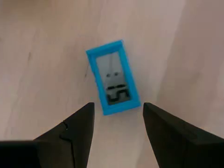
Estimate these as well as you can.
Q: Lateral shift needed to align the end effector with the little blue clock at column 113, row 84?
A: left: 0.5 centimeters
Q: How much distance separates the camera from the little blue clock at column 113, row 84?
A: approximately 13.9 centimeters
